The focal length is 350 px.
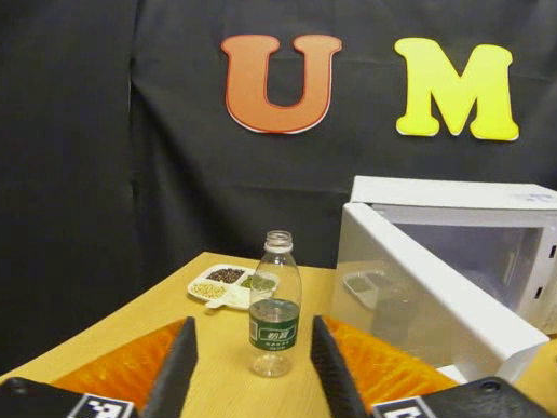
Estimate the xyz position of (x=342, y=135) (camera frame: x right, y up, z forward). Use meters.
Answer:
(0.159, 0.202, 0.818)

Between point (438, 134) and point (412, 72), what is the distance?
18.9cm

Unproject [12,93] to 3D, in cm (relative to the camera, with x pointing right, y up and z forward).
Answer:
(-55.5, 25.2, 52.1)

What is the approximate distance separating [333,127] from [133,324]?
657 millimetres

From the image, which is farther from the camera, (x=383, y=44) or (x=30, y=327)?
(x=383, y=44)

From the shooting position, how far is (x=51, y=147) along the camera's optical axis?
636 millimetres

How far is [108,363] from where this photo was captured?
0.335ft

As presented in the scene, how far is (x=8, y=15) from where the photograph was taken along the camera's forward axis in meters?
0.444

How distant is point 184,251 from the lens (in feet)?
3.039

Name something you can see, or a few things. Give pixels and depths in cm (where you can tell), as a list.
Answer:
- white divided dish (226, 283): 64.1 cm
- clear plastic bottle (276, 302)

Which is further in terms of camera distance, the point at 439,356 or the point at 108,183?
the point at 108,183

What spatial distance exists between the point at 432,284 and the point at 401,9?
0.874m

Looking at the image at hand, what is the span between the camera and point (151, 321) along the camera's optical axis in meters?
0.502

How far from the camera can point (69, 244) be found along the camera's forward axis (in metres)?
0.714

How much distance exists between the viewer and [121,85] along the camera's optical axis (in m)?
0.768

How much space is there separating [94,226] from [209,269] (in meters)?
0.336

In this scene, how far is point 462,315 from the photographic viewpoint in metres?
0.154

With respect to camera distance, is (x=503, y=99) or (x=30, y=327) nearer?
(x=30, y=327)
